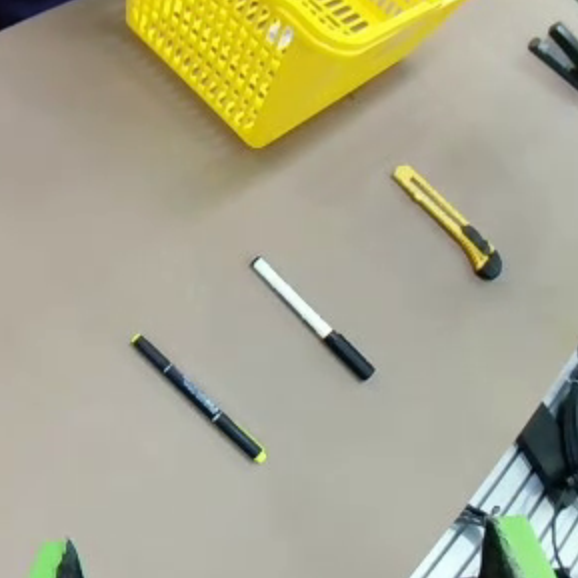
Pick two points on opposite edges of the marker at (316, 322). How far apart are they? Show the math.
Real size ≈ 13.7 cm
Edge pixels: (254, 260), (369, 375)
Size in pixels = sqrt((369 - 254)^2 + (375 - 260)^2) = 163 px
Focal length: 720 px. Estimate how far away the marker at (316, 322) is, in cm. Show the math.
Distance from the camera = focal length * real size / size in pixels = 720 * 13.7 / 163 = 60.5 cm
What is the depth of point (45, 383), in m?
0.512
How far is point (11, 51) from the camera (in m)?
0.613
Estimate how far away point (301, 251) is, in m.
0.628
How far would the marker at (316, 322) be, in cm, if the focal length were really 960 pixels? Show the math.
Distance from the camera = focal length * real size / size in pixels = 960 * 13.7 / 163 = 80.7 cm
